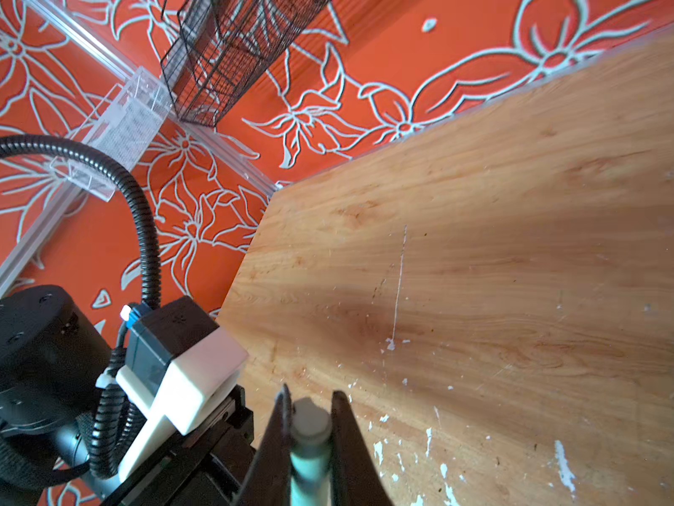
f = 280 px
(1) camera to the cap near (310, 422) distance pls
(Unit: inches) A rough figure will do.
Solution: That's 3 in.
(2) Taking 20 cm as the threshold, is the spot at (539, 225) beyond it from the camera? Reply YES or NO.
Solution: YES
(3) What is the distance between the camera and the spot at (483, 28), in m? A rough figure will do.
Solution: I'd estimate 0.40 m.
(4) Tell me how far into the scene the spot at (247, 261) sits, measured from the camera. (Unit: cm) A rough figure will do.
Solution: The depth is 80 cm.
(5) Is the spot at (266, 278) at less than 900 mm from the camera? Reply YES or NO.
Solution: YES
